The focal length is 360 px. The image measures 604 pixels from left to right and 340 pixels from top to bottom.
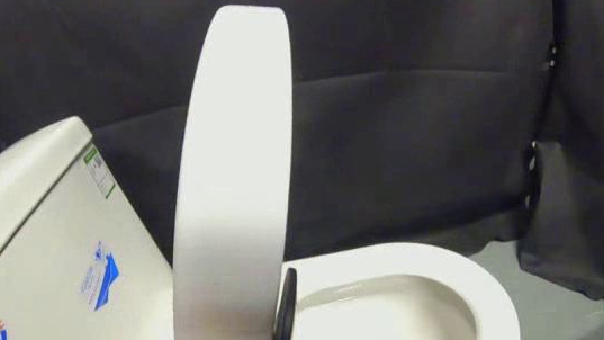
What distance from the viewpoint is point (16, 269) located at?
0.24m

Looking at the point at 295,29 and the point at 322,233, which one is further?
the point at 322,233

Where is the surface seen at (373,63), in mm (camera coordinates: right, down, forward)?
(170, -284, 796)

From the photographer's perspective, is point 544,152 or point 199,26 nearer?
point 199,26

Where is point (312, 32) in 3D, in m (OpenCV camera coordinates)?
(0.029, -0.344, 0.733)

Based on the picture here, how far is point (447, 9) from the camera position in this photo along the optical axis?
2.351 feet

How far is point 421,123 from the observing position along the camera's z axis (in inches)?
35.45

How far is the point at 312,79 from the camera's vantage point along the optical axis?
791mm

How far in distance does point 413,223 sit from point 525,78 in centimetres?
62.4

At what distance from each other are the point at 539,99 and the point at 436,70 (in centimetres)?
37.6

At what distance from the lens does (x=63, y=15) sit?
22.43 inches

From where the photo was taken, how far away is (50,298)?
0.875ft

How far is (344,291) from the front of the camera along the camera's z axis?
498mm

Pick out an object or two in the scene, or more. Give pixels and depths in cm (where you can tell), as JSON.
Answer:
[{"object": "toilet lid", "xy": [232, 190]}, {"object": "booth wall", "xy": [406, 33], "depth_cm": 76.2}, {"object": "tank", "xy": [24, 258], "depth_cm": 25.0}]

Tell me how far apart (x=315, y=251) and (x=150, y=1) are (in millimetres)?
897

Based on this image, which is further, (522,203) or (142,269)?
(522,203)

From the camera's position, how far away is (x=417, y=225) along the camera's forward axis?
3.619ft

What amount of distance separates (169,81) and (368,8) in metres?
0.47
